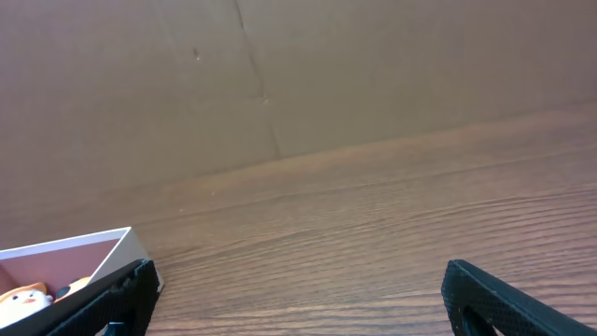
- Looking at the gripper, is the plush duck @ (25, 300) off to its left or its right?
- Left
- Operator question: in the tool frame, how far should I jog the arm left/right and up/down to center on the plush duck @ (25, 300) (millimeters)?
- Left by 310 millimeters / down by 210 millimeters
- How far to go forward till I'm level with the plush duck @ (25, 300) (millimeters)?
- Around 175 millimeters
